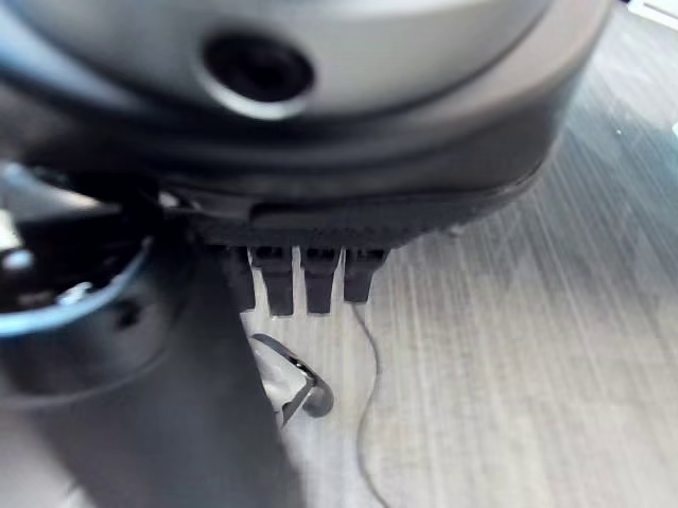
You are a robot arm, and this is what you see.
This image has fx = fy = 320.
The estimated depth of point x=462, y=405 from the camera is 63.4cm.
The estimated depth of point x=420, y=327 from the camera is 71.2cm.
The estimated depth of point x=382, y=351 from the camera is 67.2cm.
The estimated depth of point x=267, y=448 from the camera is 10.0cm.
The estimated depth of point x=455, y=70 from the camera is 5.1cm.
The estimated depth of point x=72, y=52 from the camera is 3.8cm.
